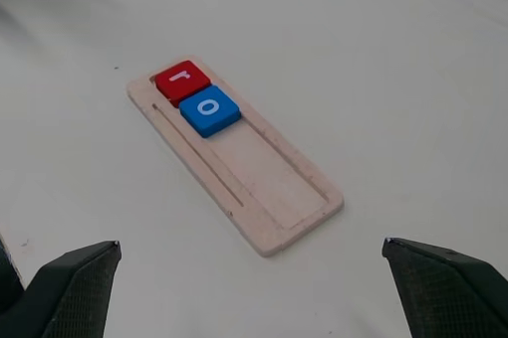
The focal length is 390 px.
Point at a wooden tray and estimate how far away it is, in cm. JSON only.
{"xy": [265, 186], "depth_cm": 23.3}
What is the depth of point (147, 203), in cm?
23.5
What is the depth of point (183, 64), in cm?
28.4
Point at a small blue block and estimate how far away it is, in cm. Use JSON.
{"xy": [210, 111], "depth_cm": 25.5}
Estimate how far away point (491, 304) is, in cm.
6.6
